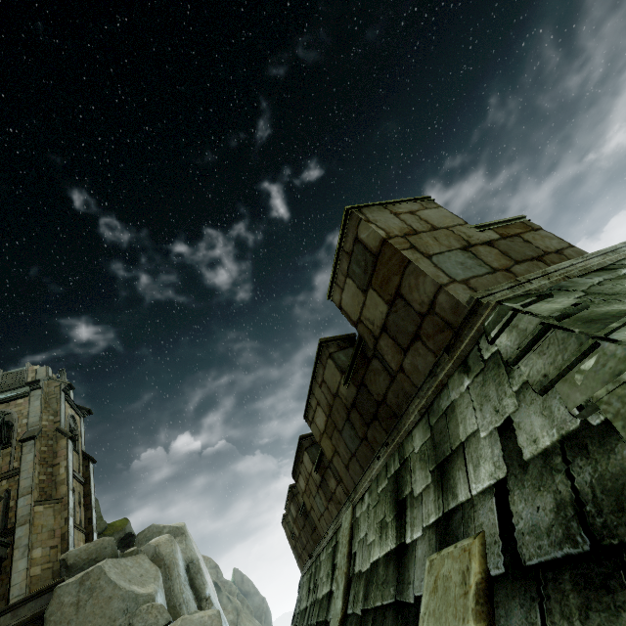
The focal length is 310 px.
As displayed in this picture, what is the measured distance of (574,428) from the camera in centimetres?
132

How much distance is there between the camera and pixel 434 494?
245 cm

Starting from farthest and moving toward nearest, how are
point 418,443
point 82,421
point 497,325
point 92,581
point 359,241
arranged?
1. point 82,421
2. point 92,581
3. point 359,241
4. point 418,443
5. point 497,325

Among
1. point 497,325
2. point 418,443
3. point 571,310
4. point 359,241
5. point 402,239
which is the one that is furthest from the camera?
point 359,241

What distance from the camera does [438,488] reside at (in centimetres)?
241

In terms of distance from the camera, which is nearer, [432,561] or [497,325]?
[497,325]

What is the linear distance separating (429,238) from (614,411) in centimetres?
246

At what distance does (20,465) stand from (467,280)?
1098 inches

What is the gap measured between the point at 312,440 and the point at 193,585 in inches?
883

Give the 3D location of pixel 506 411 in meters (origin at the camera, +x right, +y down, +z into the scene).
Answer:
(1.10, 0.56, 1.79)

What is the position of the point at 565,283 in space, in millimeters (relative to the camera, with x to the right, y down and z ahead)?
(1819, -215, 2252)

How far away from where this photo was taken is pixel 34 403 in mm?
23125

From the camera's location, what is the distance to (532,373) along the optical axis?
5.27ft

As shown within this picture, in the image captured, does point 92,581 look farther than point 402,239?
Yes

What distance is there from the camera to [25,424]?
22.0 metres

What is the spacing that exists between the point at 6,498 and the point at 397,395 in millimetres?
26928

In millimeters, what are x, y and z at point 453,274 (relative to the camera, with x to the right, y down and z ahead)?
(1282, -353, 2859)

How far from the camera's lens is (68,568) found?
1692 centimetres

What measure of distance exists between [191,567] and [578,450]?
95.7 feet

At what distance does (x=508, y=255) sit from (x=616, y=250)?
1.17m

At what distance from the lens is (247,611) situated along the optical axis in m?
60.4

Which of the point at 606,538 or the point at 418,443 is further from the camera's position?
the point at 418,443

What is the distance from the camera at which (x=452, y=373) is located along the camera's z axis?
254 cm
